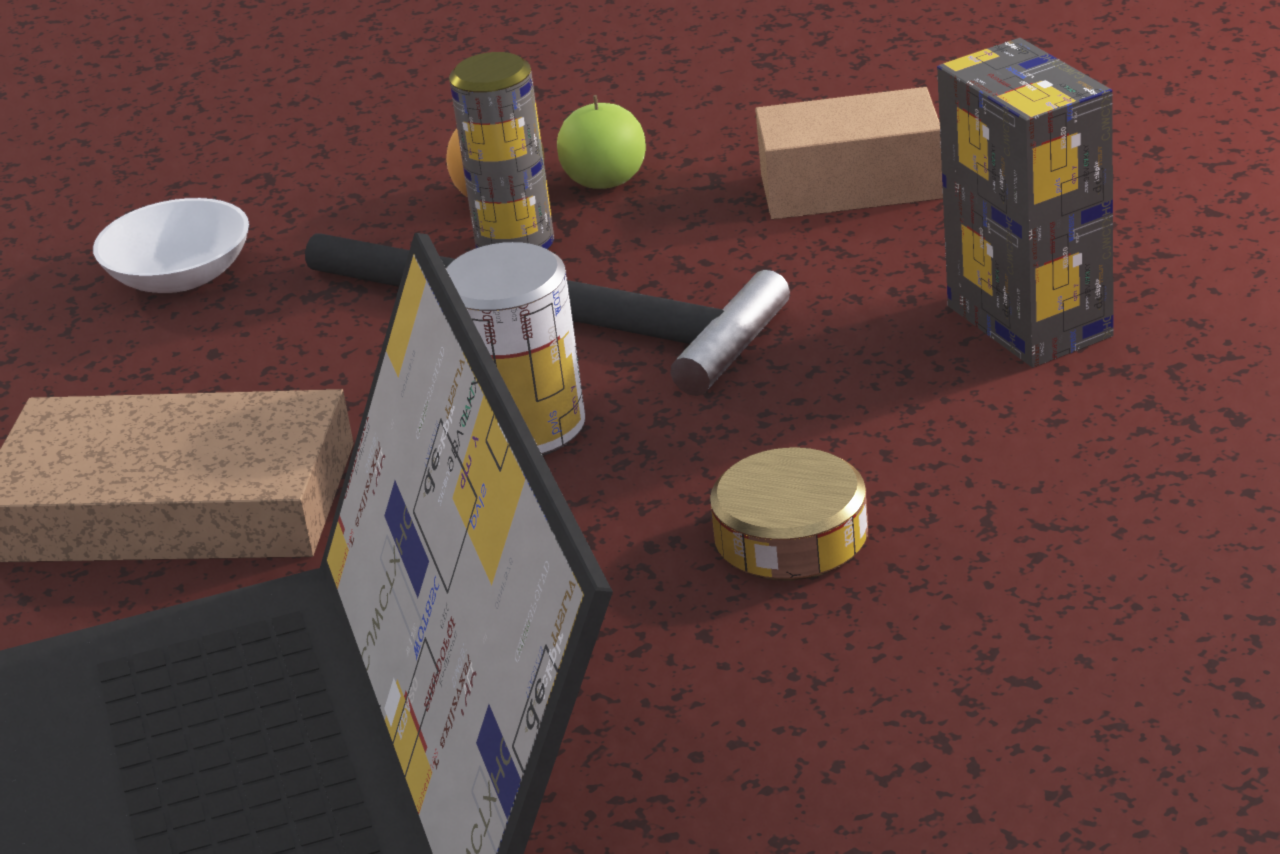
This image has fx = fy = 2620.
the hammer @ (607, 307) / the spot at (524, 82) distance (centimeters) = 16
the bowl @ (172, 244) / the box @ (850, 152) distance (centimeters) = 47
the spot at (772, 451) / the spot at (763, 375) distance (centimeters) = 14
